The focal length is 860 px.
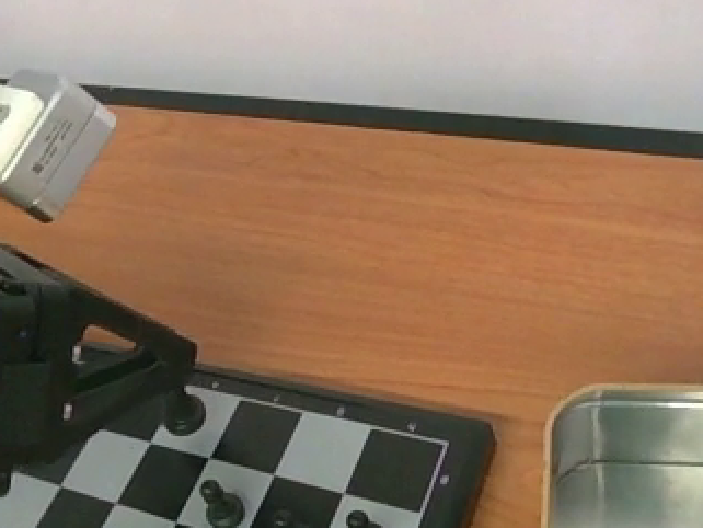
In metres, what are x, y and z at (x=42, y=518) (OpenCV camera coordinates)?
(-0.134, 0.110, 0.356)

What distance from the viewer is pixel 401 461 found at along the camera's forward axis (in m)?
0.341

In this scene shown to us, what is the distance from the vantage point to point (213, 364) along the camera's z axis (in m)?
0.419

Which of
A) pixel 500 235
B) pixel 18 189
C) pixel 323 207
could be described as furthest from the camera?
pixel 323 207

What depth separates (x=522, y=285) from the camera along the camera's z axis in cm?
41.2

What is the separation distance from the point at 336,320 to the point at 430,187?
100 millimetres

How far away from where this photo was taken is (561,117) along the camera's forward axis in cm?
51.2

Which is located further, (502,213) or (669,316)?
(502,213)

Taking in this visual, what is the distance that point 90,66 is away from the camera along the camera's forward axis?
65.4 cm

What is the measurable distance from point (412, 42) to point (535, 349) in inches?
8.57

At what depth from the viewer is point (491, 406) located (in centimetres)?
37.0

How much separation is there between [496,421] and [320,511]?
84 mm

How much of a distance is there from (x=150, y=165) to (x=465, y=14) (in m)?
0.214

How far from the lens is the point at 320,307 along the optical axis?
430mm

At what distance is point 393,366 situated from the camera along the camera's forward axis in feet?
1.295

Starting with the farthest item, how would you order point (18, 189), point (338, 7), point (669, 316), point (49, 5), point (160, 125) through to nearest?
1. point (49, 5)
2. point (160, 125)
3. point (338, 7)
4. point (669, 316)
5. point (18, 189)

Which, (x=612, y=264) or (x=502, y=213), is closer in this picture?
(x=612, y=264)

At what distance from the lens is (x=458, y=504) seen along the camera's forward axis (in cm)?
32.4

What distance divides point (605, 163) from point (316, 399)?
0.201 m

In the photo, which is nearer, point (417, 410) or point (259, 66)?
point (417, 410)

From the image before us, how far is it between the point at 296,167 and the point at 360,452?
0.215 m

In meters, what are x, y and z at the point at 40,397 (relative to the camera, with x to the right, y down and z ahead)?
(-0.098, 0.042, 0.261)

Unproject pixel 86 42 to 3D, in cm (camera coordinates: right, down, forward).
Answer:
(-19.8, -16.5, 63.5)
